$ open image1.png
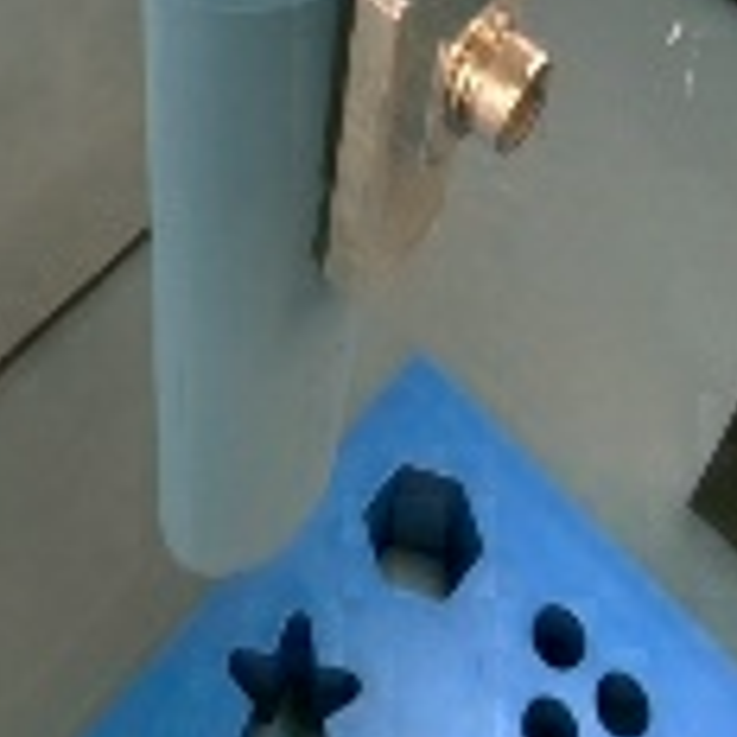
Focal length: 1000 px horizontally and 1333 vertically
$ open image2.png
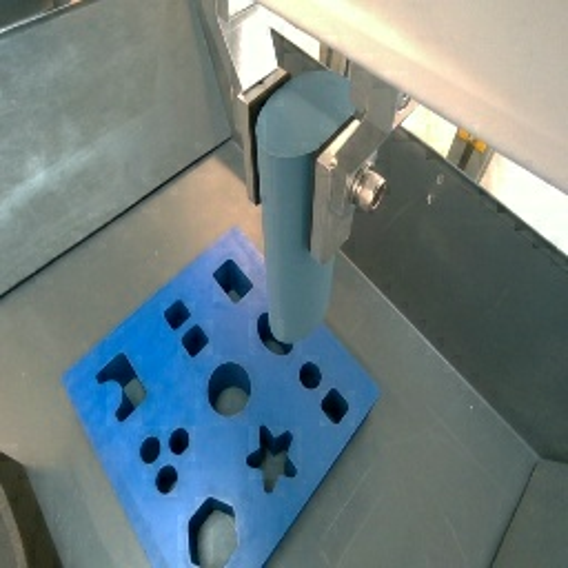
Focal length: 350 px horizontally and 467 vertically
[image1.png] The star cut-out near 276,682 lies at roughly 37 cm from the camera.
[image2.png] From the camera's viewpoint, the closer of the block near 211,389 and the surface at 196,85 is the block near 211,389.
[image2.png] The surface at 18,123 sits 38 cm from the camera.
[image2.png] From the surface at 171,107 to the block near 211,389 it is 32 cm.
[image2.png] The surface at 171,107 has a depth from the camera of 50 cm.
